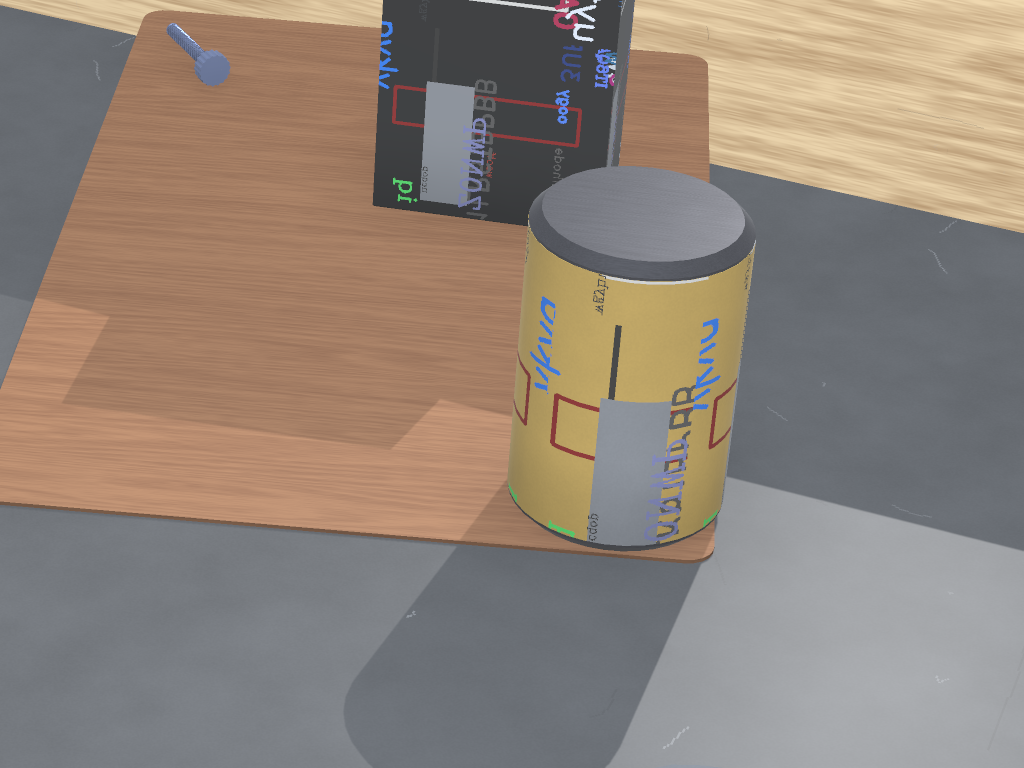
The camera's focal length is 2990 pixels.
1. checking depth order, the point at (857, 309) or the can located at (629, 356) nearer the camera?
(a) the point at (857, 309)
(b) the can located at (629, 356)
b
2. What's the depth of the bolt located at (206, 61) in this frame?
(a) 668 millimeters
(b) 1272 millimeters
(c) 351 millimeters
b
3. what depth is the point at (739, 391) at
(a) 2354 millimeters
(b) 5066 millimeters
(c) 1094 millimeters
c
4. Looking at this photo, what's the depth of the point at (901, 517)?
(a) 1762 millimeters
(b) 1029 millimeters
b
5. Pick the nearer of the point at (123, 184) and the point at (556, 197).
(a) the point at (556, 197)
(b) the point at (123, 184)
a
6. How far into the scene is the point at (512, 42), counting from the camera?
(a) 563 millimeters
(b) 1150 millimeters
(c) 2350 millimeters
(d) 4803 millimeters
b
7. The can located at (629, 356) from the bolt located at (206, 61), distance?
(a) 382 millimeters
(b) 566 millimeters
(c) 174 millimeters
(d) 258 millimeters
a
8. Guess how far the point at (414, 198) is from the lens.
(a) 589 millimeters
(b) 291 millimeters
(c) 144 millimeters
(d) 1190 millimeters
d
